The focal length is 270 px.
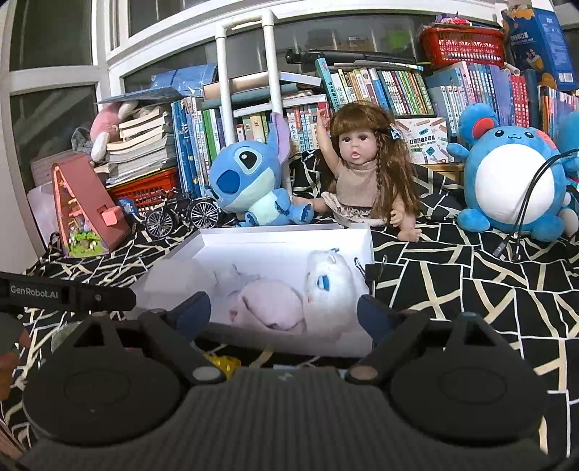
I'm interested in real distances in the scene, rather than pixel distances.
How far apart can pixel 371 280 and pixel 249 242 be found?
24.8 centimetres

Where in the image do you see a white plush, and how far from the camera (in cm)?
[328,286], 22.8 cm

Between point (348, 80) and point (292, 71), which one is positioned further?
point (292, 71)

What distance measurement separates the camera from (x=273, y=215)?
48.0 cm

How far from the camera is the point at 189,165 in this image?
58.4cm

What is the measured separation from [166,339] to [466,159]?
51.3 cm

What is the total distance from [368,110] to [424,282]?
0.918ft

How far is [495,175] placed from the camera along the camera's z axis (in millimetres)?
325

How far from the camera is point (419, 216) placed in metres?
0.47

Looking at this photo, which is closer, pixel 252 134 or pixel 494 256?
pixel 494 256

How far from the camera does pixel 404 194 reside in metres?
0.41

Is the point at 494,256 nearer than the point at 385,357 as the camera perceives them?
No

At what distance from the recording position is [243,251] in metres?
0.44

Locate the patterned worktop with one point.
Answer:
[452, 283]

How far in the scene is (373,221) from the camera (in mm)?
445

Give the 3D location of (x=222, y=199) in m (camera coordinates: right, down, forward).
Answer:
(-0.118, -0.060, 0.487)

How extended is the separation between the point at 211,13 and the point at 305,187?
24.33 inches

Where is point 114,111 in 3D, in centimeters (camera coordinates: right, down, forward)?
(-45.9, -32.3, 56.0)

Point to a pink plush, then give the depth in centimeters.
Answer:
[270, 303], 25.4 centimeters

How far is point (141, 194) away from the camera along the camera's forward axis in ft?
2.00
